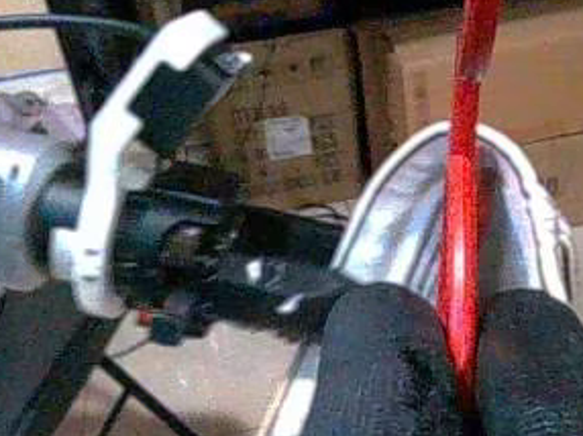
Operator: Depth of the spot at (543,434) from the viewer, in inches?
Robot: around 2.5 in
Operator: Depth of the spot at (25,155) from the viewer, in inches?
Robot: around 12.6 in
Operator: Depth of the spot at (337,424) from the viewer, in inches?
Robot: around 2.6 in
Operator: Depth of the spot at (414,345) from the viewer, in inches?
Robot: around 2.9 in
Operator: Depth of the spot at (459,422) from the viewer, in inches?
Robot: around 2.7 in
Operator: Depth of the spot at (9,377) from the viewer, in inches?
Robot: around 34.5 in
